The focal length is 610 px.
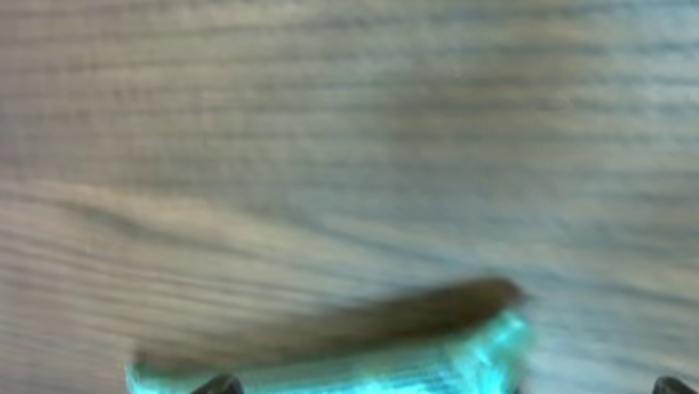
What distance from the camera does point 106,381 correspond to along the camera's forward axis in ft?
0.727

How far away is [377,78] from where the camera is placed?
15.9 centimetres

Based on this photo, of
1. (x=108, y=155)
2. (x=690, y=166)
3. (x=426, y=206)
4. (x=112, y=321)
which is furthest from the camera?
(x=112, y=321)

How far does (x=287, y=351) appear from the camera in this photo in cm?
19.6

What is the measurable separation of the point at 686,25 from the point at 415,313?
0.106 metres

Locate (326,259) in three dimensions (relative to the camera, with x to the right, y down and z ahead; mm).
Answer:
(-6, 18, 181)

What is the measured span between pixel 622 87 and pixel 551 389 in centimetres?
9.0

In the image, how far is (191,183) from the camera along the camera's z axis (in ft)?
0.610

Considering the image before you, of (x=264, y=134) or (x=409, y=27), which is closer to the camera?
(x=409, y=27)

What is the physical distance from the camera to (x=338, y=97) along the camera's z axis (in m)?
0.164

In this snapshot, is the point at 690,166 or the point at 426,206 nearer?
the point at 690,166

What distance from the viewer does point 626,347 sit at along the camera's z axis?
0.532 feet

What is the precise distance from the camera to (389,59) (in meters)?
0.156

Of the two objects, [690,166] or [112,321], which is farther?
[112,321]

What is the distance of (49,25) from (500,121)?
0.128m

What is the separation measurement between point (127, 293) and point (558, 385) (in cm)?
13.7

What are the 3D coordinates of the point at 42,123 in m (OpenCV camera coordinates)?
(-0.089, -0.022, 0.194)

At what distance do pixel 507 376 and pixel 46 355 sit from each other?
0.157 metres

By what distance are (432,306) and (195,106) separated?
87 millimetres

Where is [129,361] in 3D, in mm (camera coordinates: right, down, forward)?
(-72, 54, 216)

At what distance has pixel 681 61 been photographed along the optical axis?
135mm

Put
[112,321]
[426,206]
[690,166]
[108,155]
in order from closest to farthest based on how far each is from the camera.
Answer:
[690,166]
[426,206]
[108,155]
[112,321]

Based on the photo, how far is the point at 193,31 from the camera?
17.0 cm
